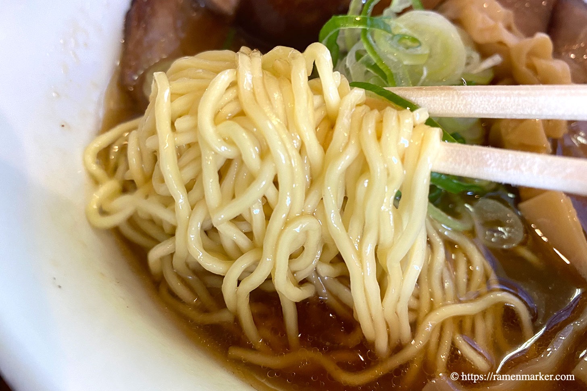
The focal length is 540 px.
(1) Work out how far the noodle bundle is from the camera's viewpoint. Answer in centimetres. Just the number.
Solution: 9.3
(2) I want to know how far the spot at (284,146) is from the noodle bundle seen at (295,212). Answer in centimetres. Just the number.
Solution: 1.2
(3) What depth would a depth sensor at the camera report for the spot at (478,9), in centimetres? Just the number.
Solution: 12.8
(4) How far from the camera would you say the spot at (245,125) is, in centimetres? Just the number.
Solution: 9.2
